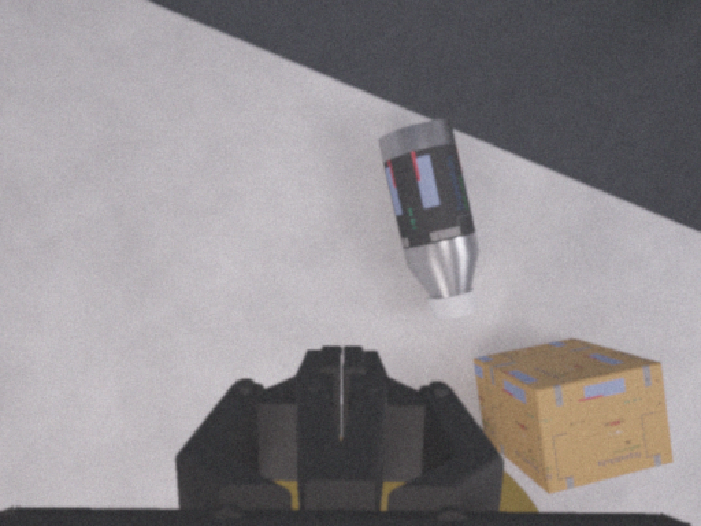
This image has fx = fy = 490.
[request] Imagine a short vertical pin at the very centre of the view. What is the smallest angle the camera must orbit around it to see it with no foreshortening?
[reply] 80°
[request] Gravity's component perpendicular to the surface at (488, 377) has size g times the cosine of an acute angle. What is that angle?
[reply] 90°
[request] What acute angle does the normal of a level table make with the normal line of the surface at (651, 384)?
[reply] 0°
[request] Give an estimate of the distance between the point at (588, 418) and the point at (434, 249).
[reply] 12.6 centimetres
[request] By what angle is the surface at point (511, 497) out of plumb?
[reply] 61°
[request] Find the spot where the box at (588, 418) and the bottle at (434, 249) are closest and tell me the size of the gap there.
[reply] 4.0 centimetres
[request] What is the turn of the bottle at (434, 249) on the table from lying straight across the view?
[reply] 76°
